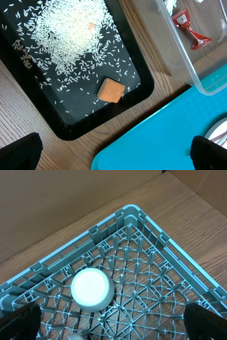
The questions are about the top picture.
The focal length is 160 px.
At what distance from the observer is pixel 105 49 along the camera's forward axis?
0.280m

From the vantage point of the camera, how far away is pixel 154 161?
0.352m

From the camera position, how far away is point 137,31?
0.944 ft

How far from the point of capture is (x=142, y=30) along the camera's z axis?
11.36 inches

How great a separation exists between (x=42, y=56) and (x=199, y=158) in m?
0.257

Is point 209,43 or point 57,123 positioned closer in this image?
point 57,123

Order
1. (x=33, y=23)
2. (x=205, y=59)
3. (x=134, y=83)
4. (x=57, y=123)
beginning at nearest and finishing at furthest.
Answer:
(x=33, y=23) < (x=57, y=123) < (x=134, y=83) < (x=205, y=59)

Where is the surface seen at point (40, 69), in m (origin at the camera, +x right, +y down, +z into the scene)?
(-0.121, -0.026, 0.266)

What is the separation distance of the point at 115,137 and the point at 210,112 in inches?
8.82

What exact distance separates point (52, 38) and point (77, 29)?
0.045m

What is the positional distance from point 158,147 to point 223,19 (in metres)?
0.302

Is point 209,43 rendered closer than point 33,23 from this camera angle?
No

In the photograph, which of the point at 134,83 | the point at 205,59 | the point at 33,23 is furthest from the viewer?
the point at 205,59

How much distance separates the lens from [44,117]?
0.812 ft

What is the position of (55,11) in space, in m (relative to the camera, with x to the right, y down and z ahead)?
(-0.092, -0.116, 0.252)

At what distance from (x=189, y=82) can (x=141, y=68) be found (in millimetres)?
84

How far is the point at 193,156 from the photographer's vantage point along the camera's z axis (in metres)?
0.092

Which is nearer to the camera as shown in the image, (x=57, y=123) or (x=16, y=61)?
(x=16, y=61)

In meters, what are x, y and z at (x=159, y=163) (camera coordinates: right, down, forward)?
(0.106, 0.180, 0.357)

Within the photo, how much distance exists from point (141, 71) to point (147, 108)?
0.086 meters

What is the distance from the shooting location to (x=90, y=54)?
10.89 inches

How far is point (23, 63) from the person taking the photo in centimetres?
25.9

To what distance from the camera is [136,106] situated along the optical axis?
0.319 meters
